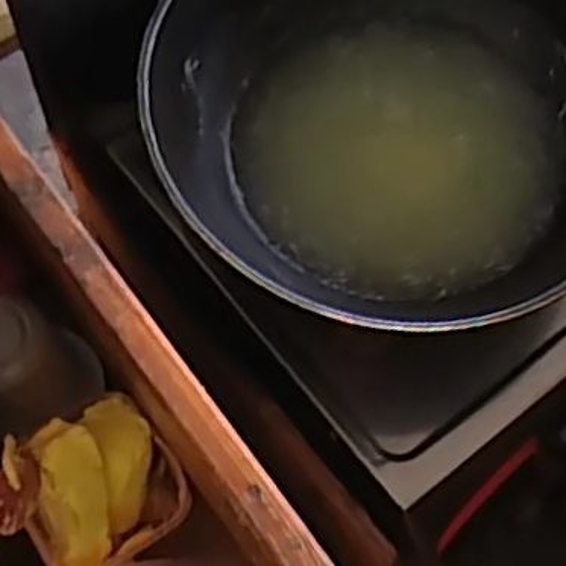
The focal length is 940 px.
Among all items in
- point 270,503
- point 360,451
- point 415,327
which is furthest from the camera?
point 360,451

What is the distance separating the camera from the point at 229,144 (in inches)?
25.12

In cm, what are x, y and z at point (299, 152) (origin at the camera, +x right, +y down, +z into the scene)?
(1.2, -8.9, 64.5)

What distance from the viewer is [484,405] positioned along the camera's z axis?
63.6cm

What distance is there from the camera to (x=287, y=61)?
26.36 inches

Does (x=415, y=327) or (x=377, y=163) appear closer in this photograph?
(x=415, y=327)

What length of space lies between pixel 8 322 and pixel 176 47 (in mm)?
204

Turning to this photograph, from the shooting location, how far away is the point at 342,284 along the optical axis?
59.6cm

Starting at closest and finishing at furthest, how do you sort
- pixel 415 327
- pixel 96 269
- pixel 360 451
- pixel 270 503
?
pixel 270 503 → pixel 96 269 → pixel 415 327 → pixel 360 451

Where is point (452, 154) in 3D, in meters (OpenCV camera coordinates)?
(0.117, -0.089, 0.642)

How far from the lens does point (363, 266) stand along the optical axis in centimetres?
60.7

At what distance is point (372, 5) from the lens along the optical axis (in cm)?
69.4

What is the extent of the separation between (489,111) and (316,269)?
175 millimetres

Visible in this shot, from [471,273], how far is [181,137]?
0.206m

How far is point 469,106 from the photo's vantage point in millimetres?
658

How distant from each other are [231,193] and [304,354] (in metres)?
0.118

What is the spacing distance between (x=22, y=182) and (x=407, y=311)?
253mm

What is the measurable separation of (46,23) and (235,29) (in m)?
0.128

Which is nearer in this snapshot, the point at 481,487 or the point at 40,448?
the point at 40,448

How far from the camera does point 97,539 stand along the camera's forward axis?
58.6 cm

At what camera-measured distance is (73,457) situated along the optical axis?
55.9cm

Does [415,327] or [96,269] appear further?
[415,327]

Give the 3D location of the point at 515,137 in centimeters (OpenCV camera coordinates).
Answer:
(16.2, -10.1, 64.8)
